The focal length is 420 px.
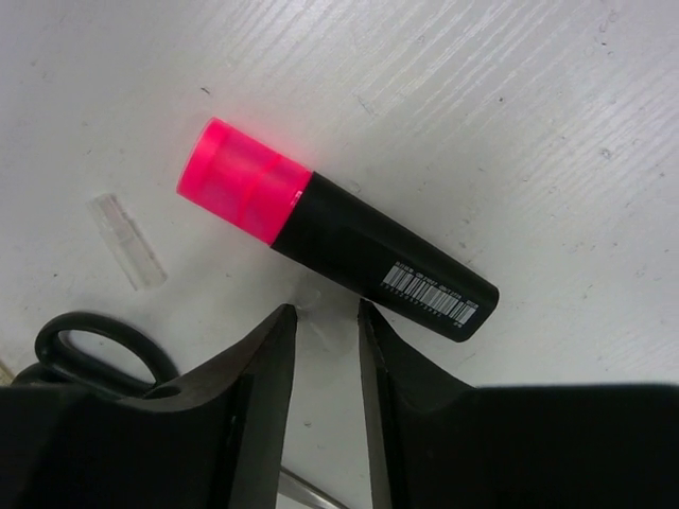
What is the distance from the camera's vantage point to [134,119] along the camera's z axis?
12.8 cm

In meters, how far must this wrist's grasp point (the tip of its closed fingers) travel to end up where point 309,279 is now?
0.013

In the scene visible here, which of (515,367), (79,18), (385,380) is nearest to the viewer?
(385,380)

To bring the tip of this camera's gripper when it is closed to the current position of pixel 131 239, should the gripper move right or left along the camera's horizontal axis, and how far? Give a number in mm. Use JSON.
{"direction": "left", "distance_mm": 67}

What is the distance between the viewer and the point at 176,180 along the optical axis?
13.5 cm

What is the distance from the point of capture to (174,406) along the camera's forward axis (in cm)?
6.0

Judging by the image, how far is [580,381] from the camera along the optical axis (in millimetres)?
159

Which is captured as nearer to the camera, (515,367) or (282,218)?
(282,218)

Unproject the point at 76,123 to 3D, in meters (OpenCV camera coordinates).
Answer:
(-0.082, -0.042, 0.129)

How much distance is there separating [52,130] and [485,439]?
0.498 ft

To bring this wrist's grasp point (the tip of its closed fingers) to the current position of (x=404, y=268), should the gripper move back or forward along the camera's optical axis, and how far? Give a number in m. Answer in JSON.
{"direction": "back", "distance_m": 0.020}

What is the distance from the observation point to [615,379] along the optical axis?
0.518ft

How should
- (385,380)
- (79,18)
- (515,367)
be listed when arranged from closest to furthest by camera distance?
1. (385,380)
2. (79,18)
3. (515,367)

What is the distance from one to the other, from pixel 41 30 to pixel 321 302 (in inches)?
4.65

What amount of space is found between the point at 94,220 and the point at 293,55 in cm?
8.6

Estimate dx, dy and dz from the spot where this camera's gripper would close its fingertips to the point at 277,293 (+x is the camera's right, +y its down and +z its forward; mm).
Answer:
(-18, -7, 0)

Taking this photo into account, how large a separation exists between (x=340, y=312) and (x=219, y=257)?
0.047m

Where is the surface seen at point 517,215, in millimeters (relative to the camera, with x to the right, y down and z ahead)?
(57, -14, 135)

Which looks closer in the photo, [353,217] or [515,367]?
[353,217]

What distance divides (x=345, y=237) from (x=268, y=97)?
4.7 centimetres

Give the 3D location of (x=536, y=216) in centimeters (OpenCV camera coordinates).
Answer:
(6.3, -1.3, 13.5)

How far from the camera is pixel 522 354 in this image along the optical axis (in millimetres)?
156

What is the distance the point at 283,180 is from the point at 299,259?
0.025m

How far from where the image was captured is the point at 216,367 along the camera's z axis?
0.088m

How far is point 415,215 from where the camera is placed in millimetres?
137

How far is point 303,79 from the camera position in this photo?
0.400 feet

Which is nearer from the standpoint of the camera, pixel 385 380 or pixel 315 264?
pixel 385 380
